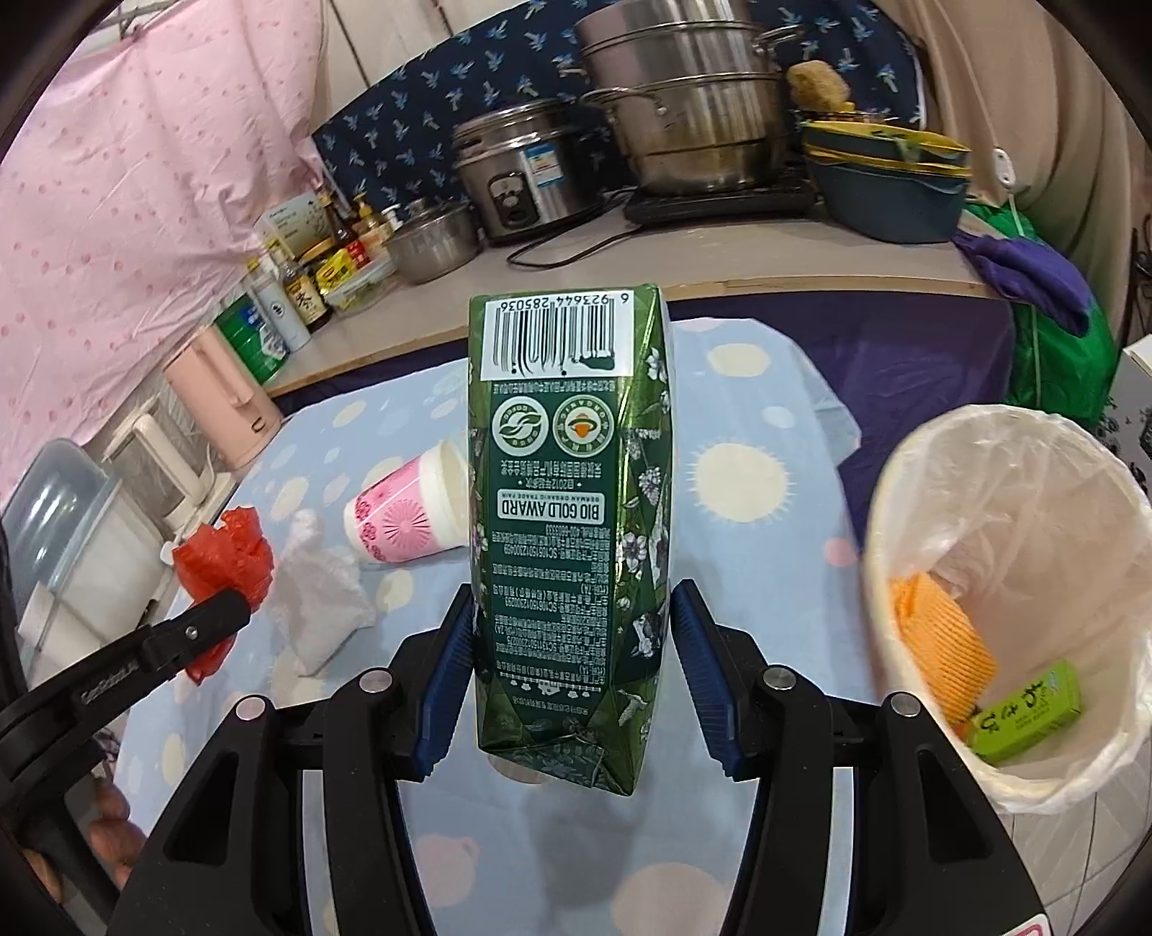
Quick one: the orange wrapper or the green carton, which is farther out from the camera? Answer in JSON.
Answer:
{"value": "orange wrapper"}
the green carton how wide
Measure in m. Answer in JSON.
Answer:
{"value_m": 0.042}
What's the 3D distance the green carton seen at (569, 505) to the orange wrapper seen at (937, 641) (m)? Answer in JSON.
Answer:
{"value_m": 0.331}
